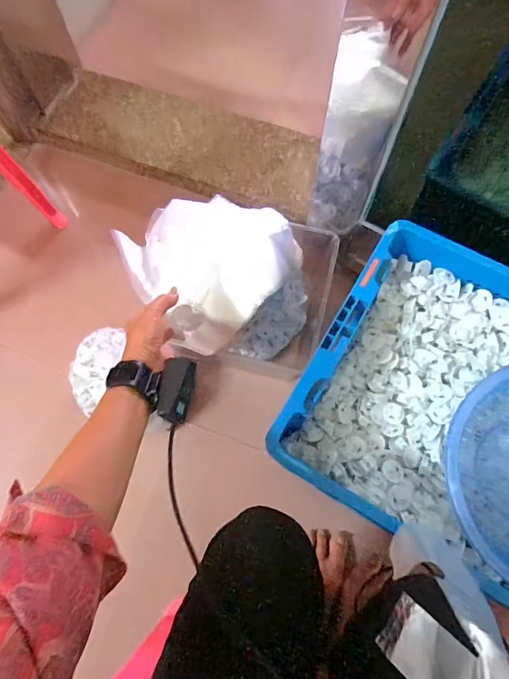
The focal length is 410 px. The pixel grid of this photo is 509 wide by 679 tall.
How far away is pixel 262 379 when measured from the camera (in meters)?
0.851

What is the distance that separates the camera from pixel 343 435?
2.005 ft

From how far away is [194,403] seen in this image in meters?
0.807

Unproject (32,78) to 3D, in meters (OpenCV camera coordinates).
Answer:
(-0.546, -0.642, 1.020)

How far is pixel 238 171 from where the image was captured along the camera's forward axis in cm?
98.5

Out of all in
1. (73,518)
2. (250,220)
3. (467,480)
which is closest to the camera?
(73,518)

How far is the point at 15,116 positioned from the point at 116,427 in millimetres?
1033

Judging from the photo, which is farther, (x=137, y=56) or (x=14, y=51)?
(x=137, y=56)

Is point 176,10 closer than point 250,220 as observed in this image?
No

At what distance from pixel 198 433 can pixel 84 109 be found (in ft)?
2.857

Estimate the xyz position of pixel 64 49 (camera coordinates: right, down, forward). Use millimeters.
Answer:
(-479, -730, 1044)

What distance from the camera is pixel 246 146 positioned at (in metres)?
1.005

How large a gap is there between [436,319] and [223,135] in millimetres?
701

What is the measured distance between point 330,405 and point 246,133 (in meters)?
0.734

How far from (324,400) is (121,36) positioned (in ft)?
3.638

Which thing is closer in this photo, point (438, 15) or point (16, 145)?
point (438, 15)

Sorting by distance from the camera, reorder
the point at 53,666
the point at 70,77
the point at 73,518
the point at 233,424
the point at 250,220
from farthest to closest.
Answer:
the point at 70,77 > the point at 233,424 > the point at 250,220 > the point at 73,518 > the point at 53,666

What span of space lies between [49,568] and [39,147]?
1.113m

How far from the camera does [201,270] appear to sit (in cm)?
61.6

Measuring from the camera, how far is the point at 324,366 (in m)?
0.536

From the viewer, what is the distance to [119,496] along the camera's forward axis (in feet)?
1.240

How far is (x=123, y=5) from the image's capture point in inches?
43.81

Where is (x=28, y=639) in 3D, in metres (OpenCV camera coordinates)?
(-0.129, 0.171, 0.236)
